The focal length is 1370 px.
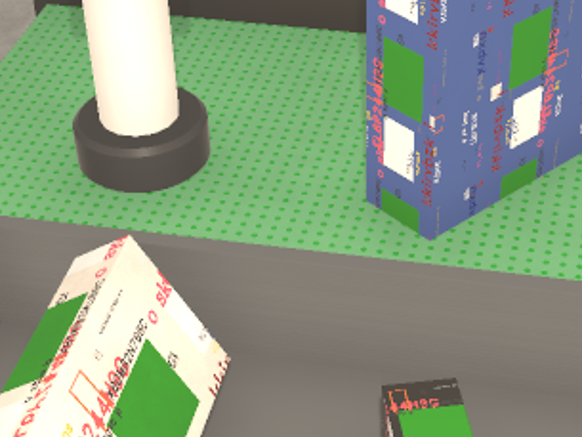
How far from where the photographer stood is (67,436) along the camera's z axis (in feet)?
2.005

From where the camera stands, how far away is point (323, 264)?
719 millimetres

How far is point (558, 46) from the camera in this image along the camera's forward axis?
84.9 cm

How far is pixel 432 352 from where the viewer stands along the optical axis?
0.739 meters

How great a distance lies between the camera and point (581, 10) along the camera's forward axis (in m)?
0.847

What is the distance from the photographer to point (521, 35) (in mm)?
819

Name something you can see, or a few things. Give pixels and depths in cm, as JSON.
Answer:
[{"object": "box", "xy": [491, 23], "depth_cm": 79.4}]

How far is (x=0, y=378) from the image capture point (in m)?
0.762

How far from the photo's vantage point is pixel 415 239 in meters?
0.856
